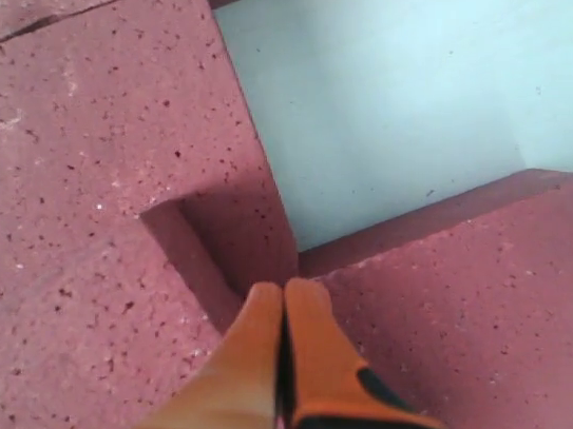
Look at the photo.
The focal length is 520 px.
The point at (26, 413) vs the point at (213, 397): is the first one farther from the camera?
yep
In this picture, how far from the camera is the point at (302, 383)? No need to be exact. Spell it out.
eight centimetres
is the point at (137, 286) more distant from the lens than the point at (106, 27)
nope
